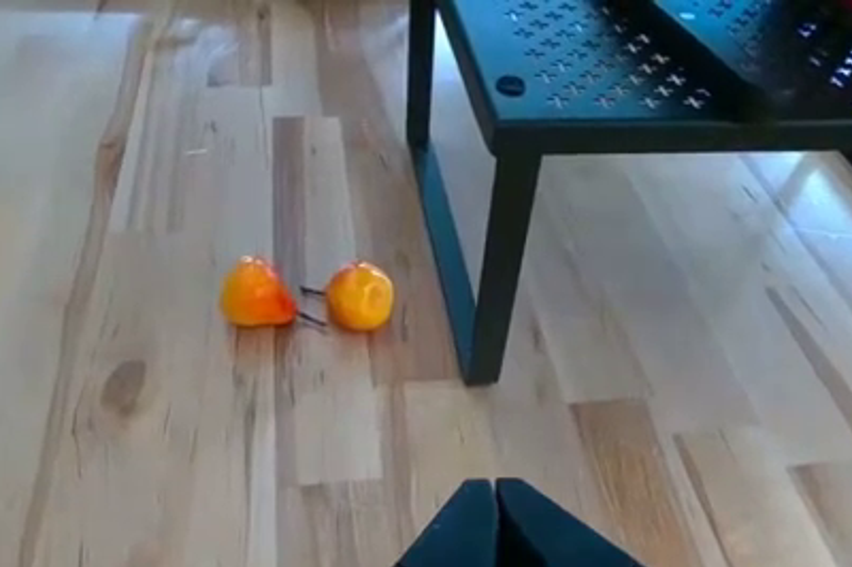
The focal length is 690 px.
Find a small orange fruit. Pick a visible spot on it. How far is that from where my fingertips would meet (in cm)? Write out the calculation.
Where the fingertips would meet: at (504, 501), depth ≈ 10.9 cm
Small orange fruit: at (361, 290), depth ≈ 32.2 cm
Forward = object depth − fingertip depth = 32.2 − 10.9 = 21.3 cm
Right of the fingertips ≈ -4.6 cm
Down from the fingertips ≈ -6.1 cm
Straight-line distance = √(forward² + right² + down²) = √(21.3² + (-4.6)² + (-6.1)²) = 22.6 cm
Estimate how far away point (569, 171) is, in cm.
43.9
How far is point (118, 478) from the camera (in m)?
0.277
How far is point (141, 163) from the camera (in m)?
0.410
